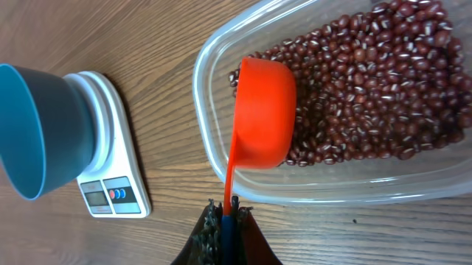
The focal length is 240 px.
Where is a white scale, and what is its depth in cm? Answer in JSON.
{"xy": [110, 183], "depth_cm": 34.2}
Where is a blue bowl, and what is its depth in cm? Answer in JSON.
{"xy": [46, 129], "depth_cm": 24.7}
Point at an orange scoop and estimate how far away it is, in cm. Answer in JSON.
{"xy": [266, 99], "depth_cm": 12.6}
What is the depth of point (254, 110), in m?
0.126
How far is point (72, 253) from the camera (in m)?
0.499
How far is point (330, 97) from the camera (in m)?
0.169
